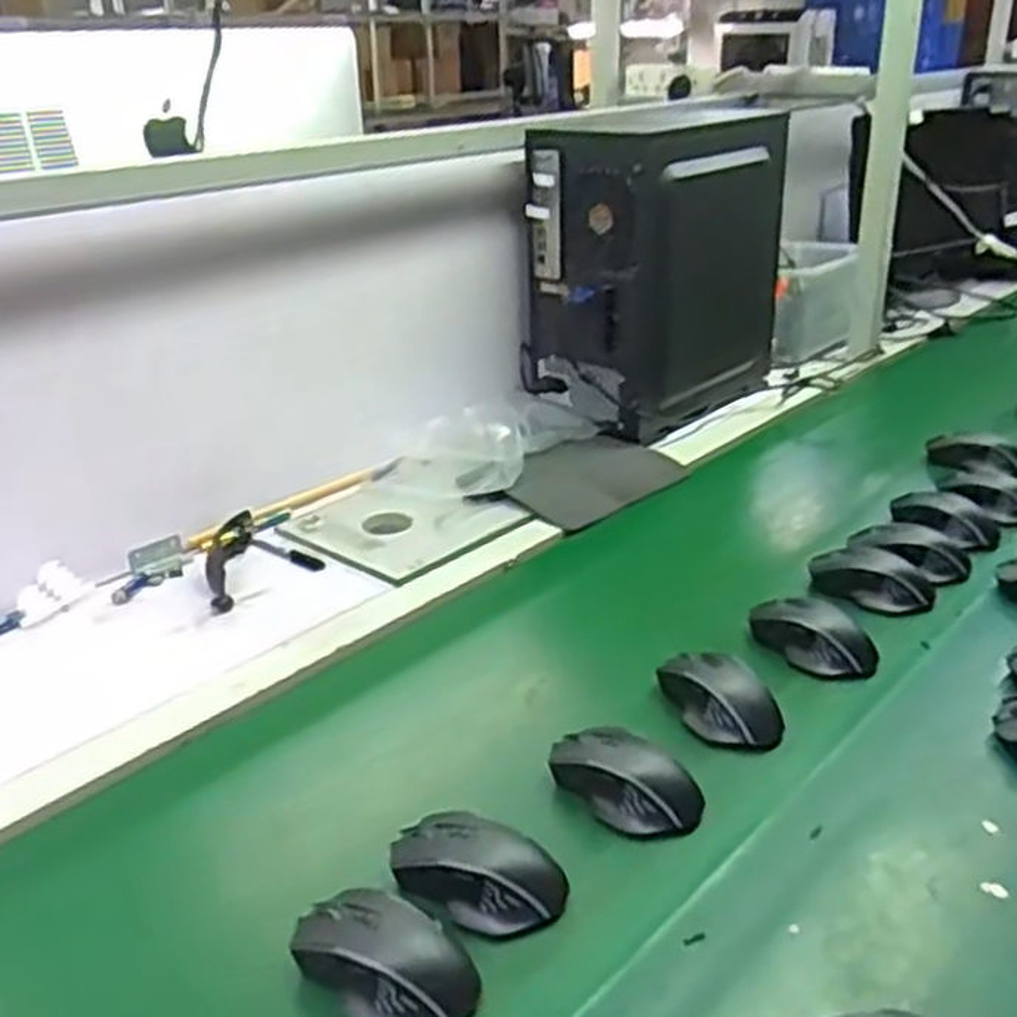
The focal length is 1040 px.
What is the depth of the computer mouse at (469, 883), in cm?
67.7
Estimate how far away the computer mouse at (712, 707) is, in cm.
83.7
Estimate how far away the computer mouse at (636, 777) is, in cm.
76.2
